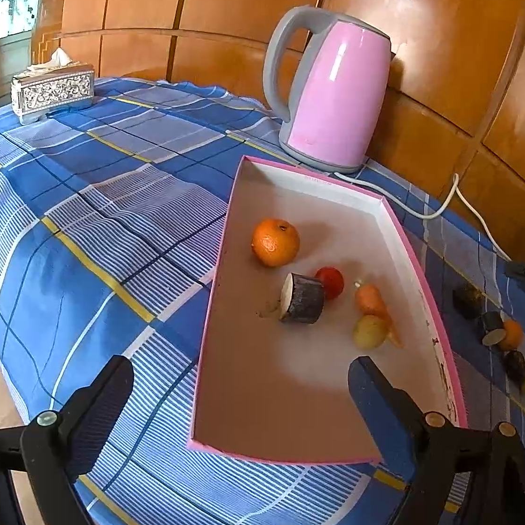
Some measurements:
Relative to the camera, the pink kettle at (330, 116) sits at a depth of 34.8 cm.
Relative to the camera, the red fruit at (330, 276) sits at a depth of 21.6 cm.
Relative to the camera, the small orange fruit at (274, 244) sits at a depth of 21.8 cm.
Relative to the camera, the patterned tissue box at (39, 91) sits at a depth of 36.1 cm.
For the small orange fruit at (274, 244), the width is 3.8 cm.
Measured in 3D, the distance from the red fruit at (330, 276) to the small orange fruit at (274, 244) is 4.9 cm.
